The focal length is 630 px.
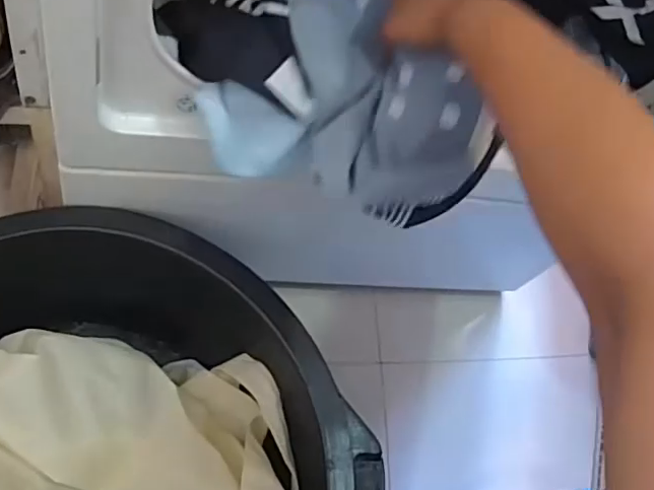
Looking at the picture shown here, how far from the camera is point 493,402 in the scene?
925 mm

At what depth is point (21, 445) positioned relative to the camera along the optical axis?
52.9 centimetres

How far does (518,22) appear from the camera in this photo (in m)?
0.333

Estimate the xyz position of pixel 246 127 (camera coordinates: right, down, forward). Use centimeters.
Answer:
(-6.3, -9.4, 49.3)

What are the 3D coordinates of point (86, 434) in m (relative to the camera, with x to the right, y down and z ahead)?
(-0.231, 0.189, 0.562)

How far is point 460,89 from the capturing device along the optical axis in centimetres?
41.8

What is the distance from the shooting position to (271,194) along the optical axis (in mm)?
774

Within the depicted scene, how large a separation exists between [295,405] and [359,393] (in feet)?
0.841

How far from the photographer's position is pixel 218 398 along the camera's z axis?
683 mm

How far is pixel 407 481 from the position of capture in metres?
0.828

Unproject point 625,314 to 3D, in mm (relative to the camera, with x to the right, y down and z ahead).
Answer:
(129, 28, 245)

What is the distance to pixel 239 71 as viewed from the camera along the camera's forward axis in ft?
1.542

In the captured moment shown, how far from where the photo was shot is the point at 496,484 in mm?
858
